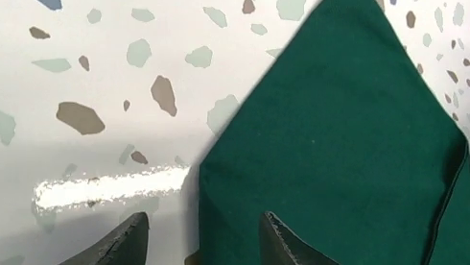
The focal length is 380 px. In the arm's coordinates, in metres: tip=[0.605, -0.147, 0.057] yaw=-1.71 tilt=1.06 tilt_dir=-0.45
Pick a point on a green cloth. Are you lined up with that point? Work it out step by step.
Green cloth: pixel (343, 146)
Where the gripper would land if lowered straight down: (168, 214)
Offset right in the picture ≈ 0.121 m
Offset up in the picture ≈ 0.043 m
Picture right, in the arm's axes = (cos(yaw), sin(yaw)) = (cos(-1.71), sin(-1.71)) = (-0.139, -0.990)
Picture up, in the arm's axes = (-sin(yaw), cos(yaw)) = (0.990, -0.139)
Move = offset right × picture right + offset up × picture up = 0.121 × (-0.139, -0.990) + 0.043 × (0.990, -0.139) = (0.026, -0.126) m
Goal = tip + move = (0.605, -0.147) + (0.026, -0.126) = (0.631, -0.273) m
Length of the move = √(0.026² + (-0.126)²) = 0.129 m
Lined up (within 0.02 m)? 0.129 ≥ 0.02, so no
